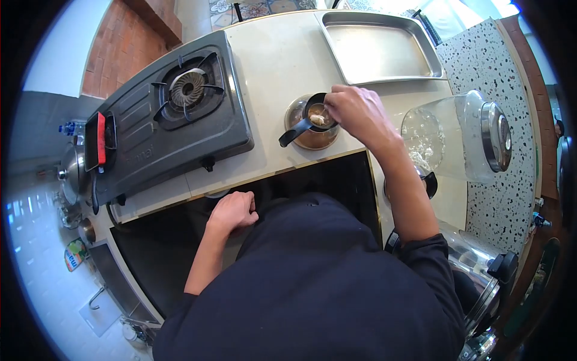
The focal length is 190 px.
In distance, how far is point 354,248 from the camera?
0.280 m

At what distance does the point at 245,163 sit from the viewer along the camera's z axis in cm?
55.3

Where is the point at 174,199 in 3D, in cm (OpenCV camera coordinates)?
(-40.4, 4.9, 54.5)

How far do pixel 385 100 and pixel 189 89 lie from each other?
24.64 inches

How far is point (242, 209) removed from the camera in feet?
1.353

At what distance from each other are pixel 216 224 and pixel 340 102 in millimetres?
339

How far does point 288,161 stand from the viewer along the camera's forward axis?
0.557 meters

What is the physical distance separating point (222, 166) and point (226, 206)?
0.192m

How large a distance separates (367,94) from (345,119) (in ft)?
0.209

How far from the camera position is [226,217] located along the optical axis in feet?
1.236

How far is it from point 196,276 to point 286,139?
369mm

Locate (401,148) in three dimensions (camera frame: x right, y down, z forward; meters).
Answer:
(0.175, -0.058, 0.253)

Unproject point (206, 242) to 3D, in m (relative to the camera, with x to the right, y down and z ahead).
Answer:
(-0.187, 0.126, 0.364)

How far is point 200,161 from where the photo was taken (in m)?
0.453

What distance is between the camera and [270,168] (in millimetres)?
559

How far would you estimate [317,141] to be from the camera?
0.507 meters

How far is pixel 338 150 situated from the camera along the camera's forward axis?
56.4 centimetres

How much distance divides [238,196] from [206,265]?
184mm
